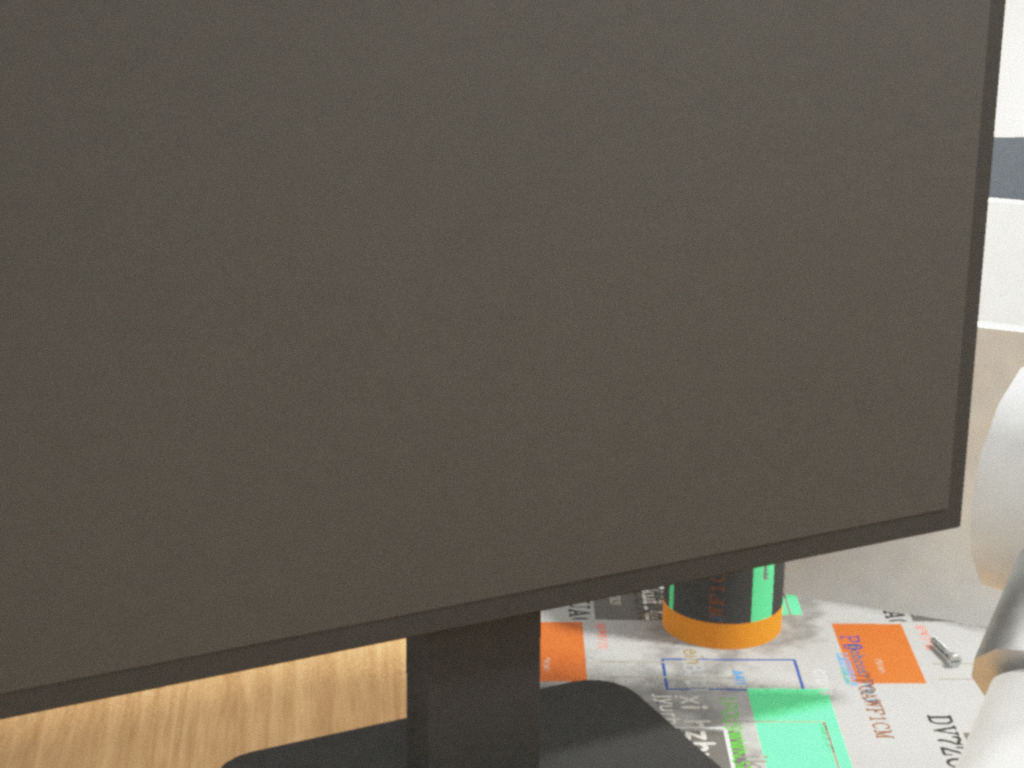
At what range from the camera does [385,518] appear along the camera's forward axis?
82.5cm

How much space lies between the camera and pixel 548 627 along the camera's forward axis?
1.084 metres

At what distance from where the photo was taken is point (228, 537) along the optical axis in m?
0.796

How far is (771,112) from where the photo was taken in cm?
84.9

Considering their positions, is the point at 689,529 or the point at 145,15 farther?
the point at 689,529

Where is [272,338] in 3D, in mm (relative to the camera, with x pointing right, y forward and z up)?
(-94, 779, 18)

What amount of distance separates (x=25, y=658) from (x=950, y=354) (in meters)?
0.443

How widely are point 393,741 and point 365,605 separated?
13.4 cm

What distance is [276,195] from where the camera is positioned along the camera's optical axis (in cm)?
76.2

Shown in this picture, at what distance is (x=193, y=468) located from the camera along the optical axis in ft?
2.561

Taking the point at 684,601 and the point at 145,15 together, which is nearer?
the point at 145,15

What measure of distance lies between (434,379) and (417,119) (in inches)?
4.28

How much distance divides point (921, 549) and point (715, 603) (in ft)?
0.411

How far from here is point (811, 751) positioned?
3.140ft

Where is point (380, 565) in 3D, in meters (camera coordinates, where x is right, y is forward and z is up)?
(-0.055, 0.831, -0.076)

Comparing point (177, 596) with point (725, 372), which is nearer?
point (177, 596)

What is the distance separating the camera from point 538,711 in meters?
0.902

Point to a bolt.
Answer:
[950, 656]
